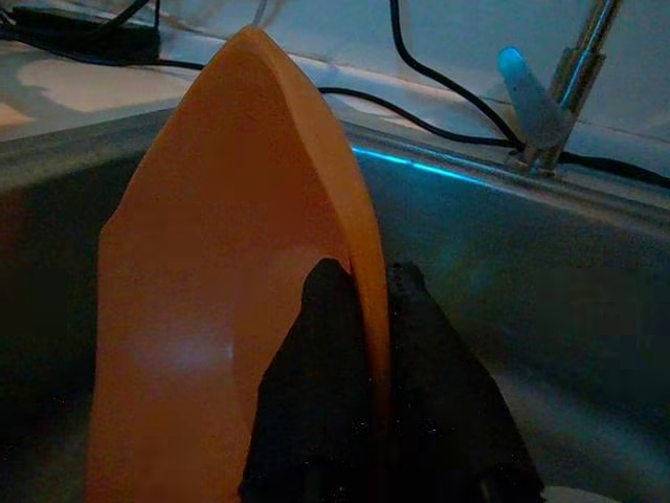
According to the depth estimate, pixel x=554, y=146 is 29.0 cm from the camera.
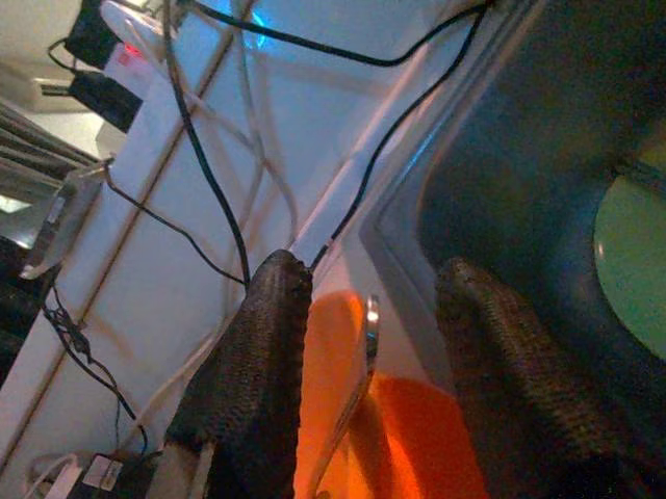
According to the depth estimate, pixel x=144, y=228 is 45.2 cm from the camera.
